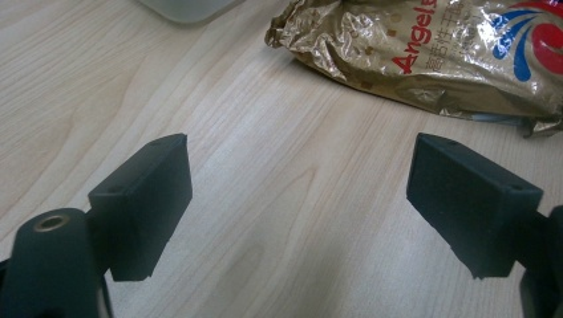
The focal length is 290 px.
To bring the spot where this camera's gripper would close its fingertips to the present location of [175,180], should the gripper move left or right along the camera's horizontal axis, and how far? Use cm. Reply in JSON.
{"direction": "left", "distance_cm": 3.8}

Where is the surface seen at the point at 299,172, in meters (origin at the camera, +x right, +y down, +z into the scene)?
(0.009, 0.007, 0.151)

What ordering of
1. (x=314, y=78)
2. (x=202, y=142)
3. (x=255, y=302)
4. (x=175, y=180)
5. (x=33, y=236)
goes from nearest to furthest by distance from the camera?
(x=33, y=236) → (x=175, y=180) → (x=255, y=302) → (x=202, y=142) → (x=314, y=78)

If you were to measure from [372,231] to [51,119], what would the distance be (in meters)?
0.18

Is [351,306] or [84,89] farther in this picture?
[84,89]

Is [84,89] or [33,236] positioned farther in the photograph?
[84,89]

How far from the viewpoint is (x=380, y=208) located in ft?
0.47

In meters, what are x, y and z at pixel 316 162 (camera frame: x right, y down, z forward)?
(0.019, 0.002, 0.155)

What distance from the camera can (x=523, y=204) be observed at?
2.61 inches

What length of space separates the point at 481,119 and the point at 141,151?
0.19 metres

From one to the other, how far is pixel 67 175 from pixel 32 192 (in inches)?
0.62

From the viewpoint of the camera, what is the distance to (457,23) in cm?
17.2

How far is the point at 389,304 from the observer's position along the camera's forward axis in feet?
0.40

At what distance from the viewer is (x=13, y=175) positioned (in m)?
0.14

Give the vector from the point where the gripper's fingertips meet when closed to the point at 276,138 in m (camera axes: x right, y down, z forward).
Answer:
(-0.007, -0.007, 0.054)

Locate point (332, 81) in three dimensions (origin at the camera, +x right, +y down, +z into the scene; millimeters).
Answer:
(33, -51, 188)

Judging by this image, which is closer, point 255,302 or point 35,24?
point 255,302

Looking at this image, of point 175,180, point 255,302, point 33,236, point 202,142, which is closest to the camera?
point 33,236

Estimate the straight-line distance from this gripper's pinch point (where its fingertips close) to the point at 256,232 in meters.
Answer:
0.05

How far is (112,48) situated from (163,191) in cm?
16.2

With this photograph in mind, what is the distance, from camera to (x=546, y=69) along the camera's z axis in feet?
0.54

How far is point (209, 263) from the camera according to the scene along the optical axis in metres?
0.12

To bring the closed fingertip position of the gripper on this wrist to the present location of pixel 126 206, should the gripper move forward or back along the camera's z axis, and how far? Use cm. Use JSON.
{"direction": "back", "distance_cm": 4.1}

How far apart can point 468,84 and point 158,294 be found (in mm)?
197

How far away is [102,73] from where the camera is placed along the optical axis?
0.18 metres

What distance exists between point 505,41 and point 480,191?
147mm

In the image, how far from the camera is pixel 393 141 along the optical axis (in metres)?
0.17
